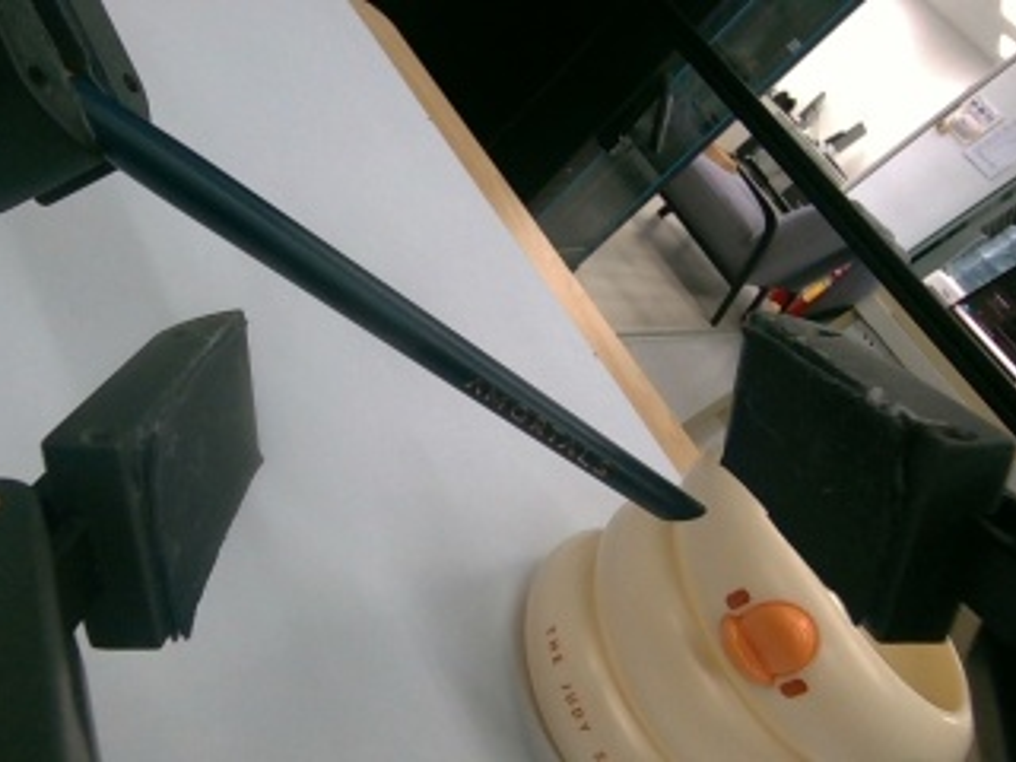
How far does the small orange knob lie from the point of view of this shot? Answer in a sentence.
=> It's roughly 16.2 centimeters from the lens.
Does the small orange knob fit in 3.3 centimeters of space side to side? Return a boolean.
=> True
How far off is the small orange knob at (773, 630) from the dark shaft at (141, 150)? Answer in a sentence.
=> It comes to 16.4 centimeters.
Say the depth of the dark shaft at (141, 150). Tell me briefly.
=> Estimated at 9.6 centimeters.
